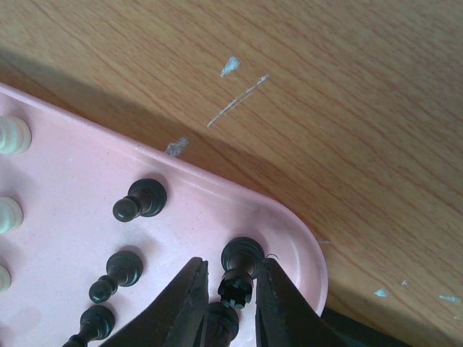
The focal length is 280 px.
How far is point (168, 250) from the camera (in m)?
0.121
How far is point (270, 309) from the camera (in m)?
0.063
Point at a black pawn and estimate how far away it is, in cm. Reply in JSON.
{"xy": [124, 265], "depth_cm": 11.8}
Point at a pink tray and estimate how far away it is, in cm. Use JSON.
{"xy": [79, 166], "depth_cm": 12.1}
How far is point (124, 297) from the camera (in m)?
0.129
